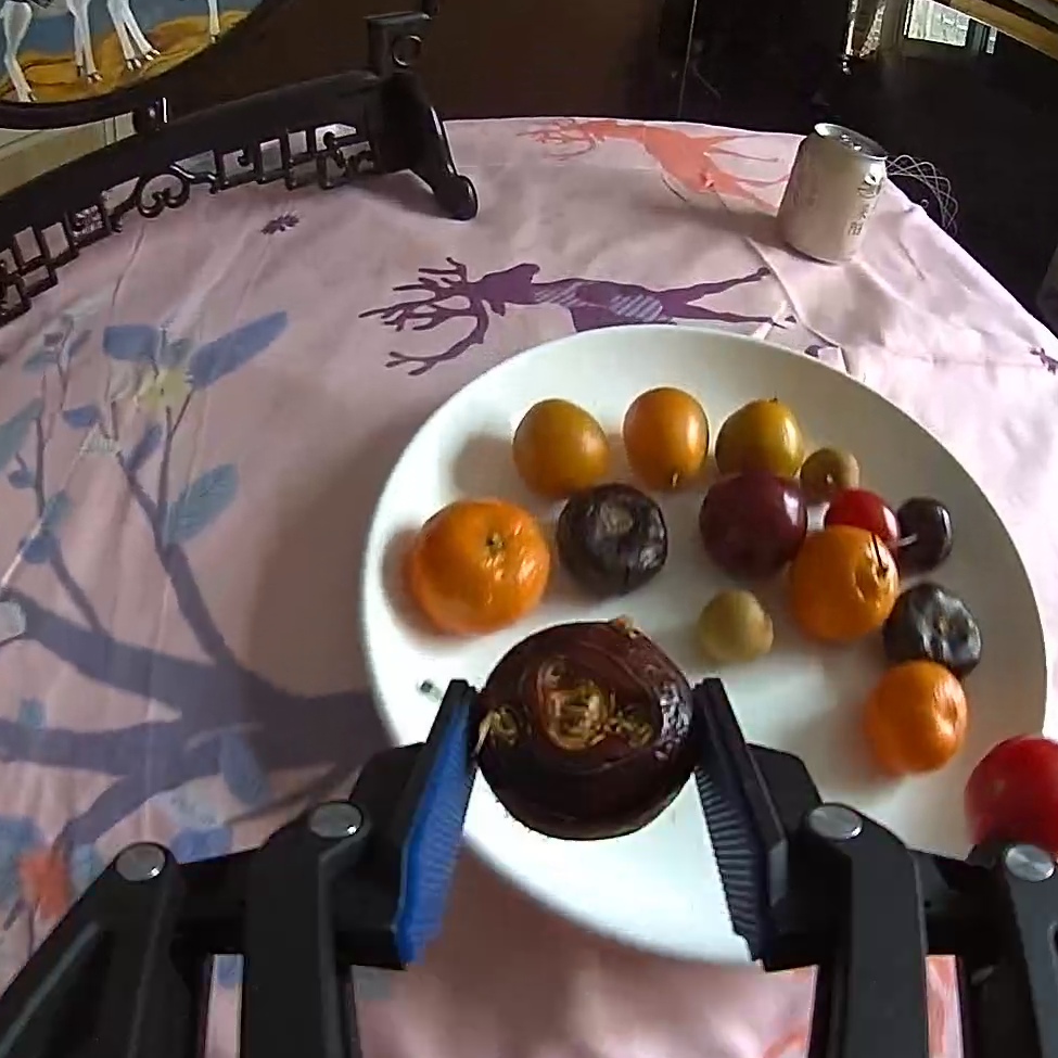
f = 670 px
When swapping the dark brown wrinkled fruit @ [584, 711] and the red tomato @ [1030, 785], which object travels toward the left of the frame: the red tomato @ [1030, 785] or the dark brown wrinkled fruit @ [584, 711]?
the red tomato
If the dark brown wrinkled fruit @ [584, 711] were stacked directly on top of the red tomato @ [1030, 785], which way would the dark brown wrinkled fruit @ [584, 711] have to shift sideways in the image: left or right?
right
